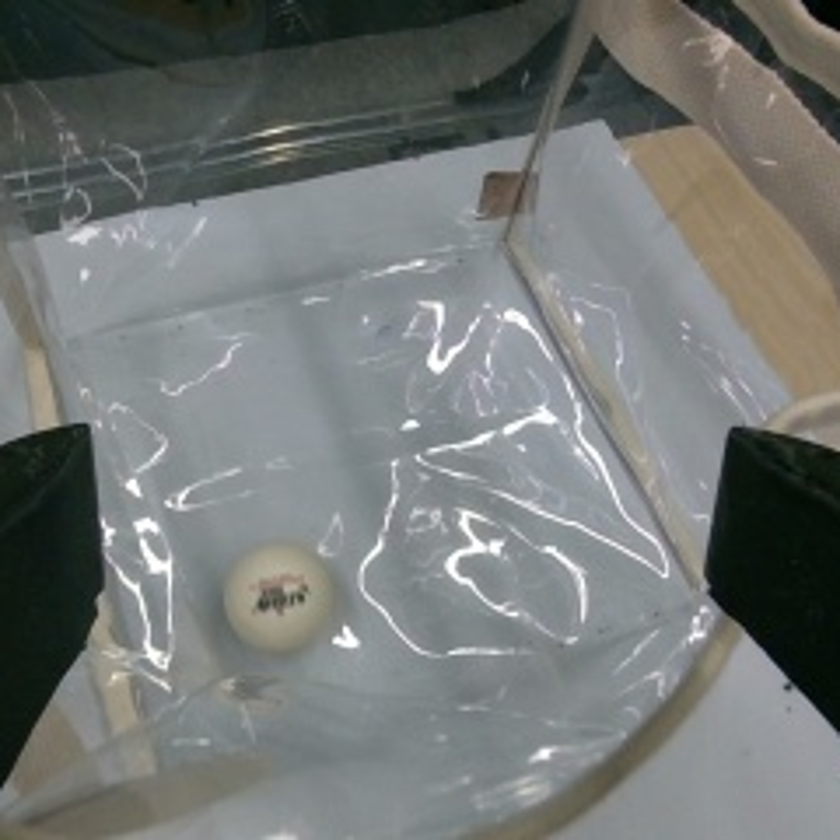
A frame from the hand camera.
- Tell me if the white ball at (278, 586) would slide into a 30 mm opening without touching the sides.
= No
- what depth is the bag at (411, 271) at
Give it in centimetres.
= 38.2
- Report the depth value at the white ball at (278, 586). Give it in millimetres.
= 302
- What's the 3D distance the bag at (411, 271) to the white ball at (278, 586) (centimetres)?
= 17.3
